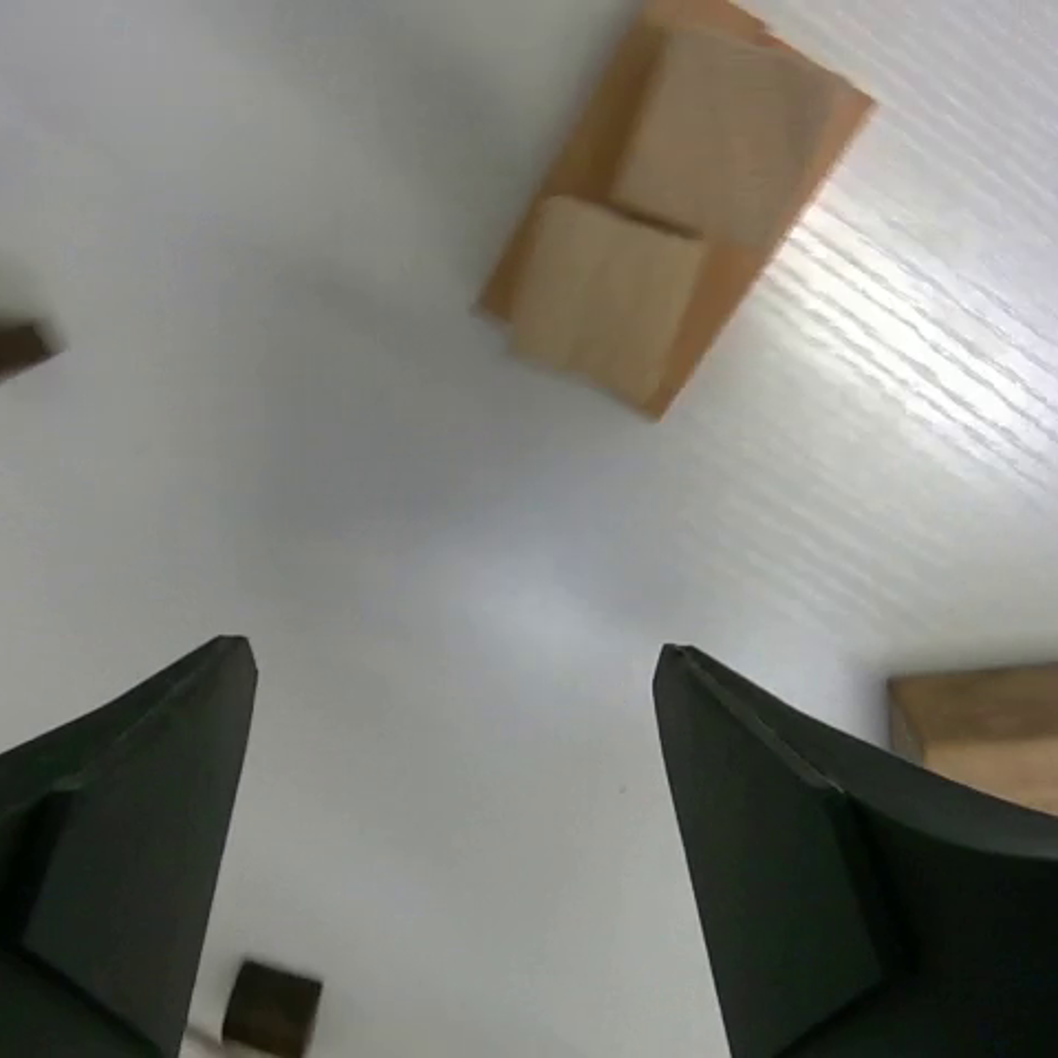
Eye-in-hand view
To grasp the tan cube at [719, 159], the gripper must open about 3 centimeters.
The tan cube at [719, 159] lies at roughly 15 centimeters from the camera.
